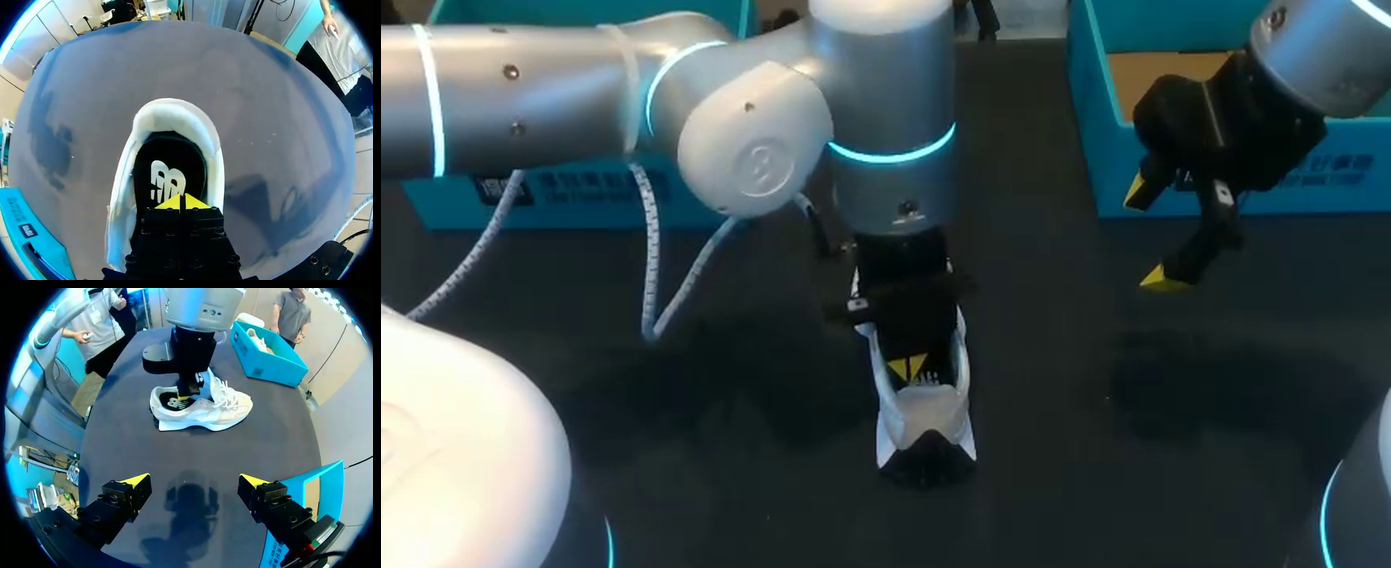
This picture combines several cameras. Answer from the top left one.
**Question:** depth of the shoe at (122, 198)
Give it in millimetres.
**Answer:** Approximately 87 mm.

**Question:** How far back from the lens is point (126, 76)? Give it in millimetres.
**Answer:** That's 205 mm.

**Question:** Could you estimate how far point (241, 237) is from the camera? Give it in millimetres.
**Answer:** Its depth is about 151 mm.

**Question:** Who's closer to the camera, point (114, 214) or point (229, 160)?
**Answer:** It's point (114, 214).

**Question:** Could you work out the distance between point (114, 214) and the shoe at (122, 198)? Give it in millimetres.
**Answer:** Roughly 17 mm.

